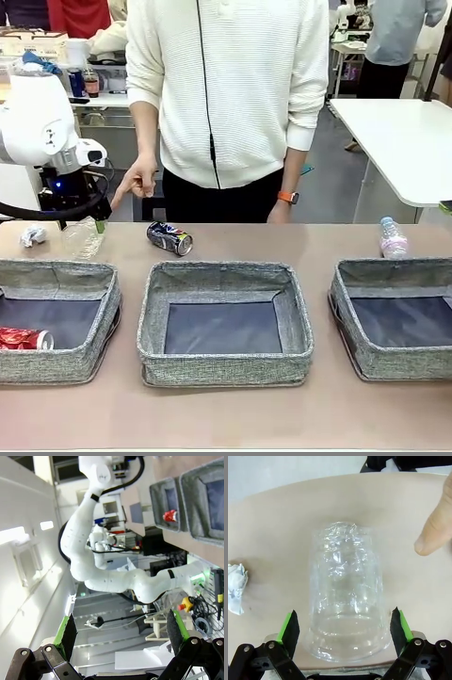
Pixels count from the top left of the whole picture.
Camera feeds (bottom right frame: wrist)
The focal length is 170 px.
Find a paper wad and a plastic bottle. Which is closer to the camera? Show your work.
Paper wad: pixel (228, 587), depth ~ 16.2 cm
Plastic bottle: pixel (347, 596), depth ~ 19.6 cm
Comparison: 16.2 < 19.6
Closer: paper wad
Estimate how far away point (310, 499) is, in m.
0.168
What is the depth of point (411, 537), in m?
0.175
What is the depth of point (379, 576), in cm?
19.2
